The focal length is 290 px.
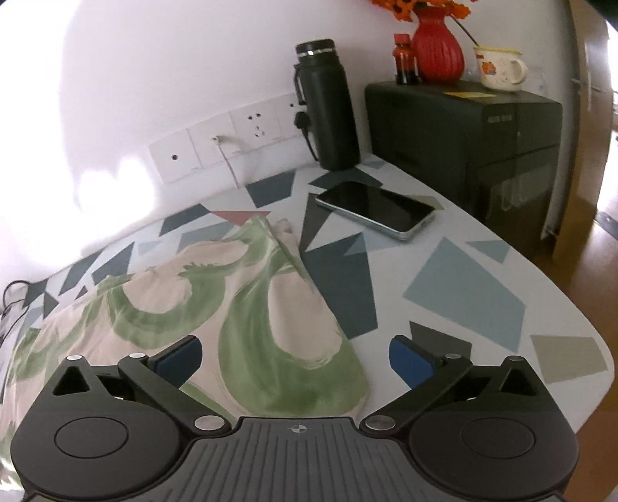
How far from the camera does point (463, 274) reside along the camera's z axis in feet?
0.920

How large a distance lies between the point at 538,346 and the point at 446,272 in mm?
131

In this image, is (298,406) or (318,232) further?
(318,232)

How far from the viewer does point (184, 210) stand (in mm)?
564

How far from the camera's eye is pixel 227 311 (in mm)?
269

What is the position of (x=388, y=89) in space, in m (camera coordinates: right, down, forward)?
(0.149, -0.300, 0.467)

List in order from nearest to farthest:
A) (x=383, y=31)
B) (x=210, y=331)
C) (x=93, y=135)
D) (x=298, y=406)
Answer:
1. (x=298, y=406)
2. (x=210, y=331)
3. (x=93, y=135)
4. (x=383, y=31)

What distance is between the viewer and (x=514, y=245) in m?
0.519

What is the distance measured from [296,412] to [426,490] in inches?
6.96

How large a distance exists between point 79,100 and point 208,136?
293mm

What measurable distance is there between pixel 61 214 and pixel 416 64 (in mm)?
803

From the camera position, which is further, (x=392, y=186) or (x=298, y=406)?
(x=392, y=186)

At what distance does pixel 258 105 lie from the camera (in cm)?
51.6

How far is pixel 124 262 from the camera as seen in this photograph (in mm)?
452

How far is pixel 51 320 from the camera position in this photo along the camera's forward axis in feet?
1.120

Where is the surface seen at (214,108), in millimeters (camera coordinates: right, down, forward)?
(-179, -277, 491)

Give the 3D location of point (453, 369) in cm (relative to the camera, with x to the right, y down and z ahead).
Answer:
(4.7, 3.7, 7.9)

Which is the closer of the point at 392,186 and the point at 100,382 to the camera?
the point at 100,382

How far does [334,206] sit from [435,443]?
0.383m

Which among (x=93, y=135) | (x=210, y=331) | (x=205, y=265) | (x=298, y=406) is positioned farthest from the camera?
(x=93, y=135)

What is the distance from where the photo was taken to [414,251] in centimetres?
32.5

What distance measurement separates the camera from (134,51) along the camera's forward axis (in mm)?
371
